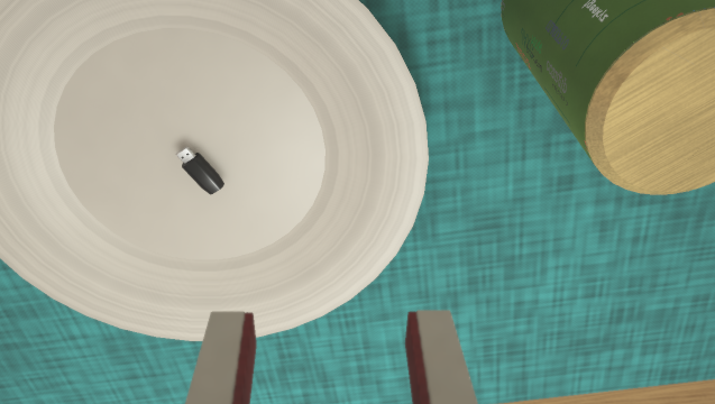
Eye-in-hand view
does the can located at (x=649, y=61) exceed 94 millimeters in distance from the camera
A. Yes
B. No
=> A.
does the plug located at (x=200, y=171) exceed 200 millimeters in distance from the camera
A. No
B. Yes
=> B.
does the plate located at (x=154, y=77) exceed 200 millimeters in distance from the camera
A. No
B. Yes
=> B.
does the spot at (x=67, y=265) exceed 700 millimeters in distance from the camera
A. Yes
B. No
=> B.
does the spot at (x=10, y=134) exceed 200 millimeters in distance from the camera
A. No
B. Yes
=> B.
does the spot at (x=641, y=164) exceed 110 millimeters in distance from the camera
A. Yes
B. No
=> A.
